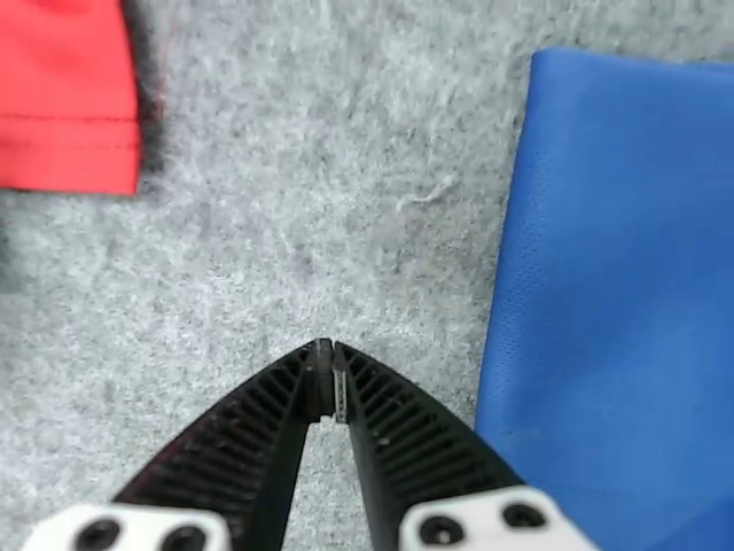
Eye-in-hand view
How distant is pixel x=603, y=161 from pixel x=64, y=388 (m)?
0.170 meters

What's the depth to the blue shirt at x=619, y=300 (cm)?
14.6 centimeters

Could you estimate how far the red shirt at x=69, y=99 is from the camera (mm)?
128 millimeters

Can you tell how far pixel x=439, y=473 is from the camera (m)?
0.087 meters

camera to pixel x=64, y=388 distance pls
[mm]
164 millimeters

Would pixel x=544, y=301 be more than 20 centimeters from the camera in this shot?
no

